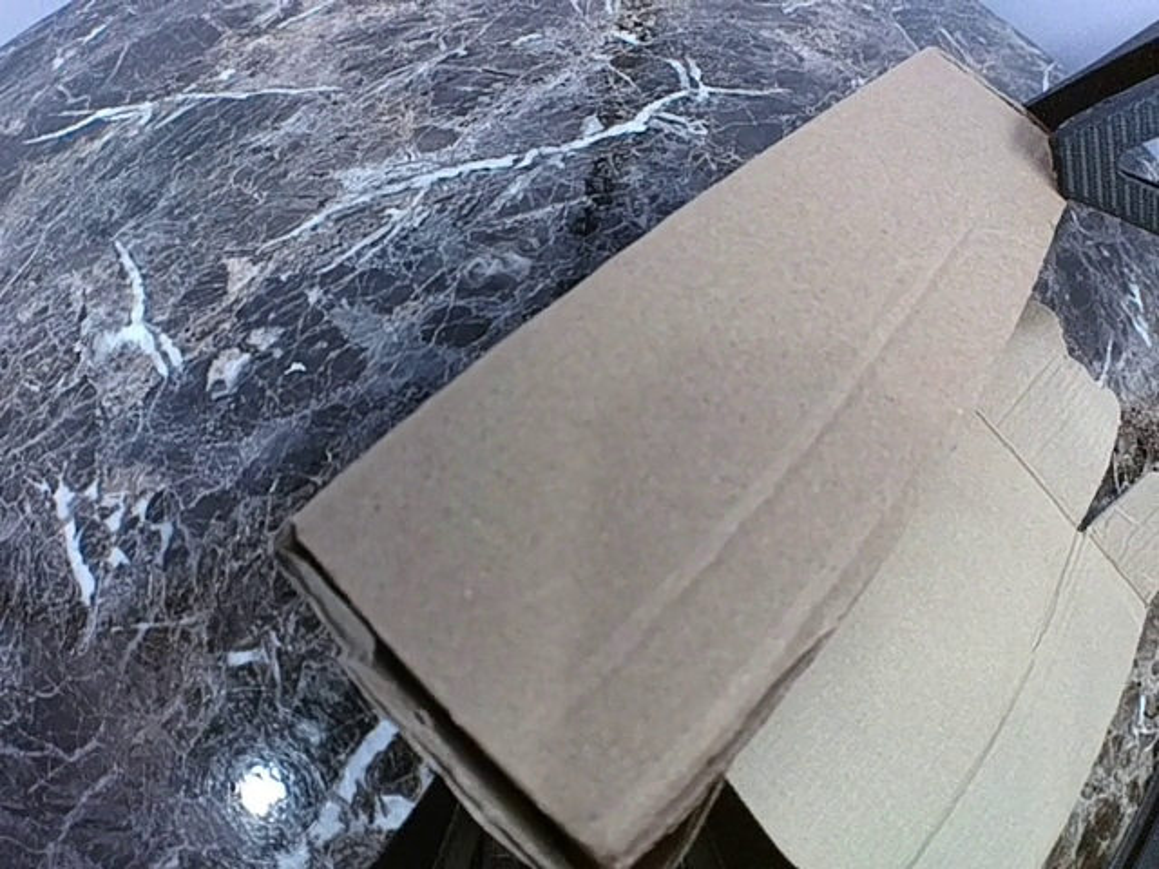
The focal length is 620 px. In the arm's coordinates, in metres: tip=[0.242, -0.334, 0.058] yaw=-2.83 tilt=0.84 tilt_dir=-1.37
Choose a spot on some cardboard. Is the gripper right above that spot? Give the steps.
Cardboard: pixel (935, 741)
Going straight down, the gripper lands at: (555, 746)
Error right in the picture ≈ 0.105 m
Error up in the picture ≈ -0.011 m
Picture right, in the arm's axes = (cos(yaw), sin(yaw)) = (cos(-2.83), sin(-2.83)) = (-0.952, -0.307)
Picture up, in the arm's axes = (-sin(yaw), cos(yaw)) = (0.307, -0.952)
Move = error right · picture right + error up · picture up = 0.105 · (-0.952, -0.307) + (-0.011) · (0.307, -0.952) = (-0.103, -0.022) m
Goal = tip + move = (0.242, -0.334) + (-0.103, -0.022) = (0.139, -0.356) m
Distance to move = √((-0.103)² + (-0.022)²) = 0.105 m
Lined up (within 0.02 m)? 0.105 ≥ 0.02, so no
